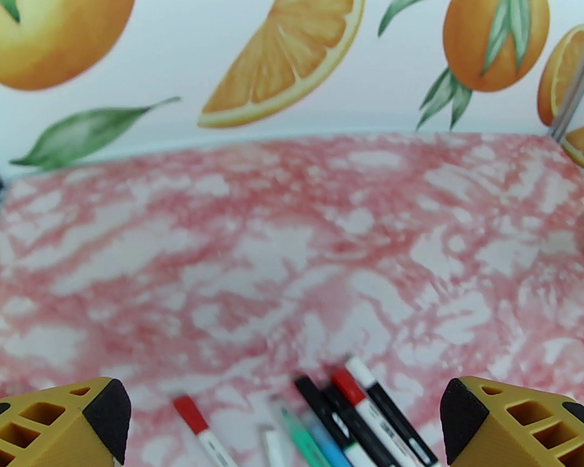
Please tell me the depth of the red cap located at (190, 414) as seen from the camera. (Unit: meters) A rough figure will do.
0.27

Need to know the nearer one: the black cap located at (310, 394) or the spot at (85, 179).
black cap located at (310, 394)

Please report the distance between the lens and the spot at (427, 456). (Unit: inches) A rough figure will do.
10

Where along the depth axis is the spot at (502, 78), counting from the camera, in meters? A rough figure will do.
0.54

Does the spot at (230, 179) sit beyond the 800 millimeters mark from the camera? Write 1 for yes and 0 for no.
0

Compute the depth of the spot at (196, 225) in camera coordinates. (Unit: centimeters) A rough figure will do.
42

